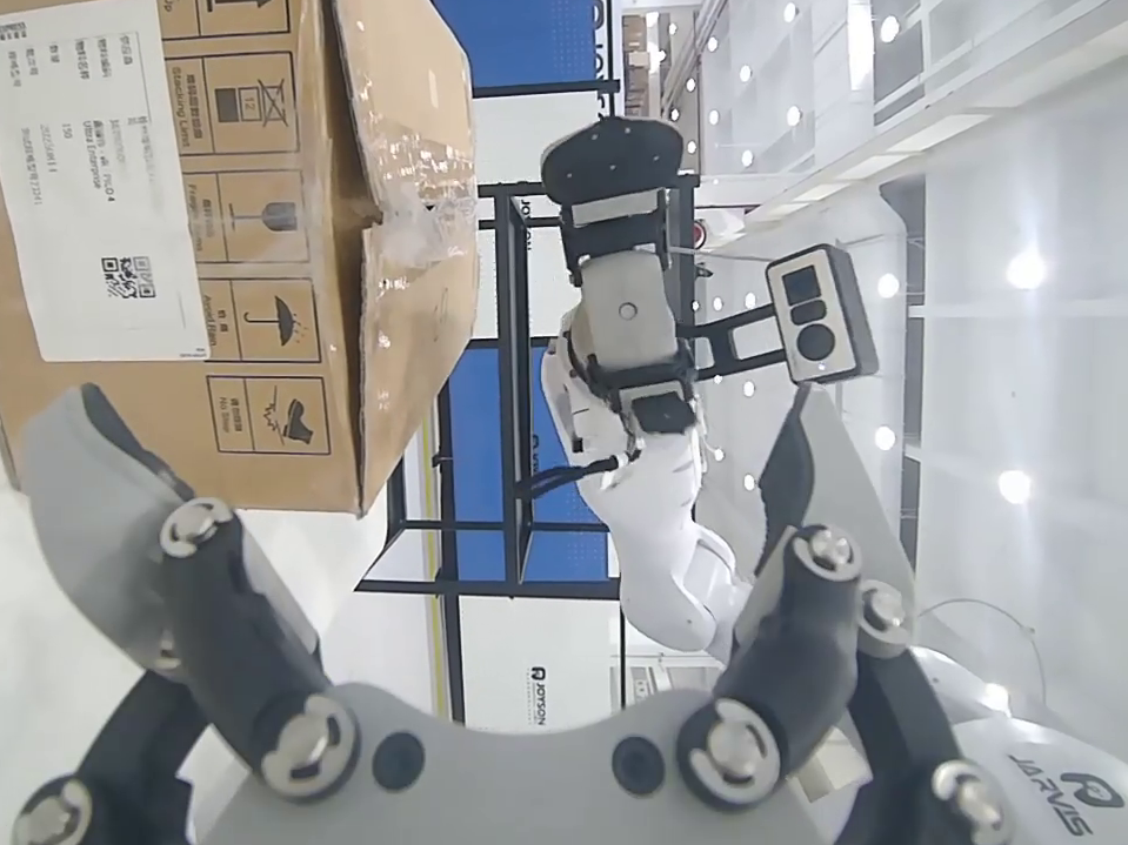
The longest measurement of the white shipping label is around 12.7 cm.
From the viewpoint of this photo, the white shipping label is 19.8 cm away.
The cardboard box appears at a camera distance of 19.8 cm.
